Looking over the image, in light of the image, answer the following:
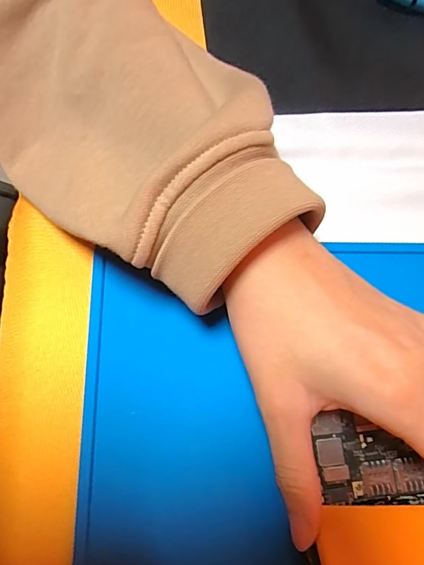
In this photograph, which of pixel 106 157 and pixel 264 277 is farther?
pixel 106 157

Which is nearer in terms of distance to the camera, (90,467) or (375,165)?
(90,467)

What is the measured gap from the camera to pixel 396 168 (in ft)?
0.768

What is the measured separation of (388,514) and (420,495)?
0.064ft

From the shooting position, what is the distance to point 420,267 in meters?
0.217

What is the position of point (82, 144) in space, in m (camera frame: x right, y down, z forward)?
(-0.059, -0.063, 0.200)

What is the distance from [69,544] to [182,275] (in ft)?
0.415

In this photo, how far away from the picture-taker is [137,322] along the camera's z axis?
0.204 metres

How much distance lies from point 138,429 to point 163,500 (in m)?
0.033

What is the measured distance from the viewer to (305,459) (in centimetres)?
16.4

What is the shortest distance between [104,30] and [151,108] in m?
0.043

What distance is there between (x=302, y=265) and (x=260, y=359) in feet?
0.137

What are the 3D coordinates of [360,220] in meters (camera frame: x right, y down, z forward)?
(0.079, -0.032, 0.223)

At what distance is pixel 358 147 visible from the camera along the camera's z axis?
23.8 cm

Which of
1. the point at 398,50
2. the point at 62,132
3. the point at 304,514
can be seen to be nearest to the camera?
the point at 304,514

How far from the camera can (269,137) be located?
172 mm

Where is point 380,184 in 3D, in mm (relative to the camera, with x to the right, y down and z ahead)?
(92, -53, 231)

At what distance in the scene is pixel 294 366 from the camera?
0.535 feet

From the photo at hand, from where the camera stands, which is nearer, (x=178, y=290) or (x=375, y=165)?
(x=178, y=290)

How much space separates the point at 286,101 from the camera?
0.242m

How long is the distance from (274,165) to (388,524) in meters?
0.156

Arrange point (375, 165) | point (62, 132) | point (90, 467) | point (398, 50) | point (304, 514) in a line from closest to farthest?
point (304, 514) → point (90, 467) → point (62, 132) → point (375, 165) → point (398, 50)

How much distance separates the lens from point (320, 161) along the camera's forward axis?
234 mm
